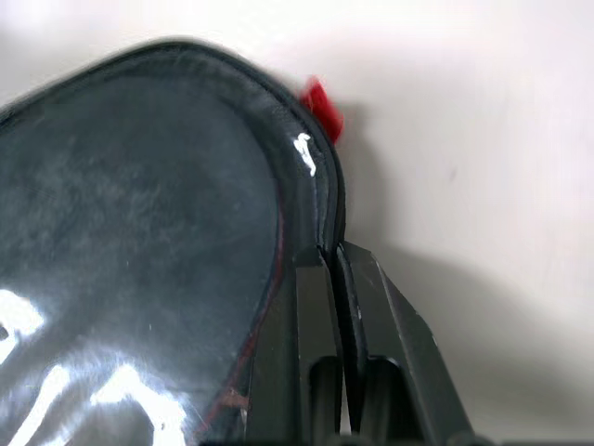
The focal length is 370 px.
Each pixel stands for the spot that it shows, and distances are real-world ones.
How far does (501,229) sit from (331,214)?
48 millimetres

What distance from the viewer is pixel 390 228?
0.366 feet

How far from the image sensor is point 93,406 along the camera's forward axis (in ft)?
0.343

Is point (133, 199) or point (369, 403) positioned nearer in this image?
point (369, 403)

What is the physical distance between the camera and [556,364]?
8.8cm

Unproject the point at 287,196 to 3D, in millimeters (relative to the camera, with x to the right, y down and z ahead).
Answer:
(-1, -8, 106)

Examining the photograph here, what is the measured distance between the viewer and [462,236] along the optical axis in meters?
0.103

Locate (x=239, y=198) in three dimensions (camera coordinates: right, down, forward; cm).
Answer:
(-1.6, -0.7, 11.2)

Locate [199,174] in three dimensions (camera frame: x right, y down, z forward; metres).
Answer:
(-0.030, -0.016, 0.119)

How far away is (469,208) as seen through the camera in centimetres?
10.6

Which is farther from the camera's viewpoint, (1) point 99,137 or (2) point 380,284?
(1) point 99,137

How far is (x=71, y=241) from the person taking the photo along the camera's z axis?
0.127 meters

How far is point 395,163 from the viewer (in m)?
0.117

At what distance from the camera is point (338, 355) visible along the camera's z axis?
0.062m

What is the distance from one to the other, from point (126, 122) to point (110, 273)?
5.6cm

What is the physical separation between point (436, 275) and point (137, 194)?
0.099m

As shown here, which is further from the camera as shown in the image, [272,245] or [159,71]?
[159,71]

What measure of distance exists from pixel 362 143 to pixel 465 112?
3.3 cm

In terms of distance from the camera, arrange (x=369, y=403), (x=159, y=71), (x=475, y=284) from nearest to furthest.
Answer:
(x=369, y=403), (x=475, y=284), (x=159, y=71)

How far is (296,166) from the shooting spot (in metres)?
0.108

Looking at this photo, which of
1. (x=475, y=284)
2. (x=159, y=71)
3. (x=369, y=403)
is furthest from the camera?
(x=159, y=71)

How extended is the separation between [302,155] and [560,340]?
0.269 feet

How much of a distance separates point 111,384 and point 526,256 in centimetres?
12.1
